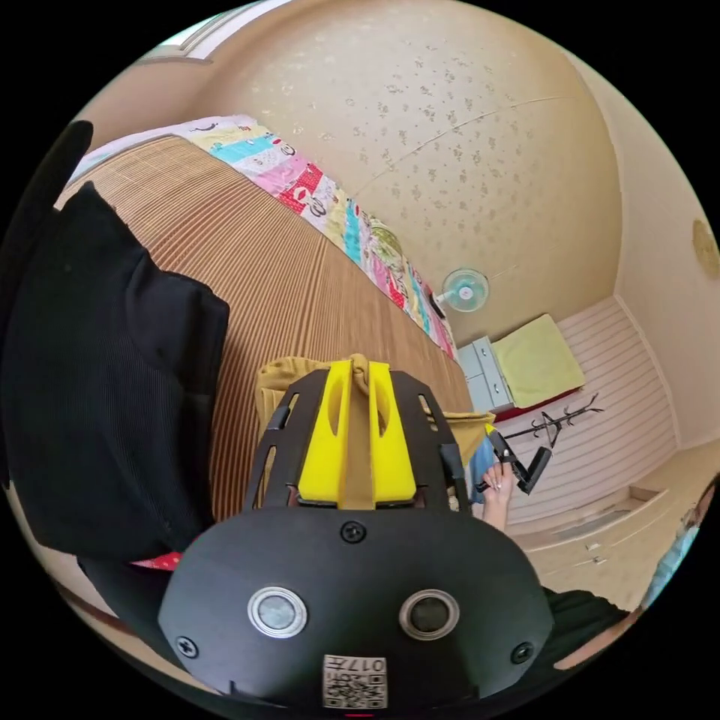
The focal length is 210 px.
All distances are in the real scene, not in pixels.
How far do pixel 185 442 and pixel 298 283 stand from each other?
41.5 cm

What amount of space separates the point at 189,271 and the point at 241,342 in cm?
15.1

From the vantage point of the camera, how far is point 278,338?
35.3cm

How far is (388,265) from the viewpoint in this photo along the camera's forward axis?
104.8cm

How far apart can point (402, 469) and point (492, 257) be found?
1.928 m

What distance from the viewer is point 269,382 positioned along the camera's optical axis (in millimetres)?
288

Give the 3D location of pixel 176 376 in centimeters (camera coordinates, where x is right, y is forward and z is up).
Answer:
(-14.2, 12.5, -0.8)

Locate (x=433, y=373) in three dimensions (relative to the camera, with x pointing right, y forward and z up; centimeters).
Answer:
(32.9, 93.4, -2.8)

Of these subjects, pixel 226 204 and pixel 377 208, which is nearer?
pixel 226 204

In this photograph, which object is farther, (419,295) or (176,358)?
(419,295)

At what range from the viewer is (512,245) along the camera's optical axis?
50.21 inches

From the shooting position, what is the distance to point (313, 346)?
416 mm

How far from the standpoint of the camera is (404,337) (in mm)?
828

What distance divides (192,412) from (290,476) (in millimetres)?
128

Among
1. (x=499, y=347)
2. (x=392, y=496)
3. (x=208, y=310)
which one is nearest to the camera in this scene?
(x=392, y=496)

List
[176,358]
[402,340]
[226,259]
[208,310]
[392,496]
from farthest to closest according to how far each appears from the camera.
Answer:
[402,340], [226,259], [208,310], [176,358], [392,496]

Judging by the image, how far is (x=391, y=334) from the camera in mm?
743

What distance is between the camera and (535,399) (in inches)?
68.84

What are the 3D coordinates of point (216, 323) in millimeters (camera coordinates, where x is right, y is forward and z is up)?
(-168, 209, 50)

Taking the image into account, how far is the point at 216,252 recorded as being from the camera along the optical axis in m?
0.301

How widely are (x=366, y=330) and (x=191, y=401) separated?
1.700 ft

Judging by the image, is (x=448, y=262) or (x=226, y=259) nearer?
(x=226, y=259)

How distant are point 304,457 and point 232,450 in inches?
8.75
